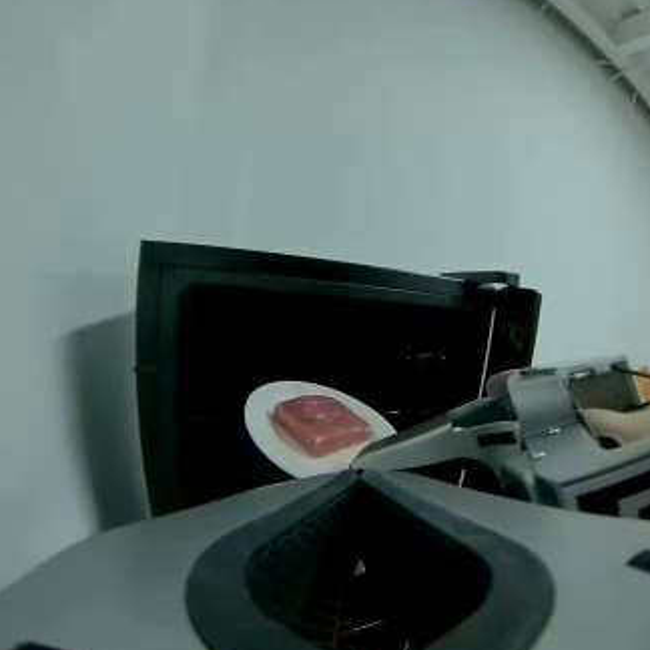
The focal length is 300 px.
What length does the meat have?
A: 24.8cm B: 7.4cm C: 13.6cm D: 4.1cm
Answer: B
